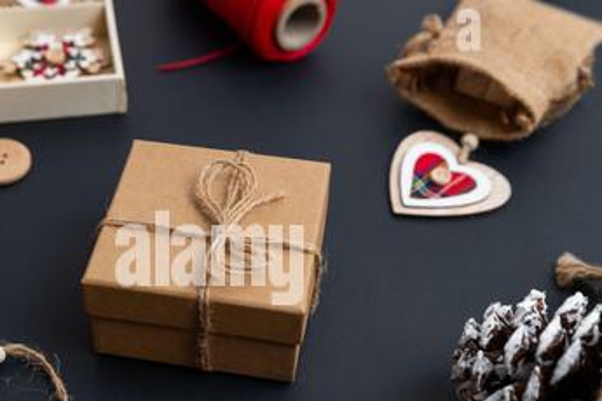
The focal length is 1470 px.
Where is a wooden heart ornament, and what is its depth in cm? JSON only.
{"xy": [444, 178], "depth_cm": 65.2}
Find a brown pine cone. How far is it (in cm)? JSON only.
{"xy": [531, 373], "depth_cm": 52.3}
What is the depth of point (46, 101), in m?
0.665
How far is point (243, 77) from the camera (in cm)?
70.8
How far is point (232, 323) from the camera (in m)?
0.550
